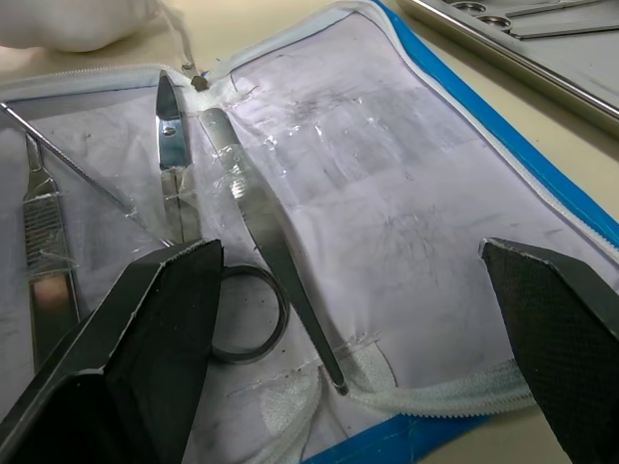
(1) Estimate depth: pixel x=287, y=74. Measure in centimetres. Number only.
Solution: 16.4
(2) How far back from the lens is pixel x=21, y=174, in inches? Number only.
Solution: 4.9
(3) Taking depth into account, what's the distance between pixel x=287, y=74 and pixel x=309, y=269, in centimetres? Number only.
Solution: 9.6
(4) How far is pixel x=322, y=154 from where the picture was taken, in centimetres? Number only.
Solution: 13.8
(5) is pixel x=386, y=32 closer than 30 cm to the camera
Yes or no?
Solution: yes
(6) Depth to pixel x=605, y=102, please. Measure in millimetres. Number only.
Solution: 142
